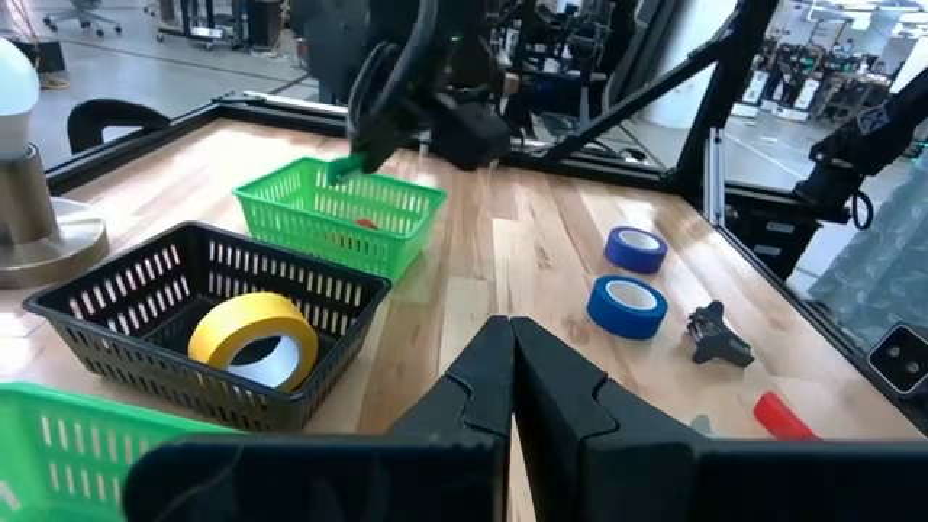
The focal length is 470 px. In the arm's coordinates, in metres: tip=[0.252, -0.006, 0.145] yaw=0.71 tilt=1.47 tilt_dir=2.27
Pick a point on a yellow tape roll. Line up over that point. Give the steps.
Yellow tape roll: pixel (255, 338)
Going straight down, the gripper lands: below the image
Offset right in the image: about -0.110 m
Offset up in the image: about 0.120 m
Image right, in the arm's axes = (cos(yaw), sin(yaw)) = (cos(0.71), sin(0.71)) = (0.758, 0.652)
Image up, in the arm's axes = (-sin(yaw), cos(yaw)) = (-0.652, 0.758)
Move = offset right * image right + offset up * image up = -0.110 * (0.758, 0.652) + 0.120 * (-0.652, 0.758) = (-0.162, 0.019) m
Target = tip + move = (0.252, -0.006) + (-0.162, 0.019) = (0.090, 0.013) m
Length of the move = sqrt((-0.162)^2 + 0.019^2) = 0.163 m
Lined up before the move (within 0.02 m)? 0.163 >= 0.02, so no
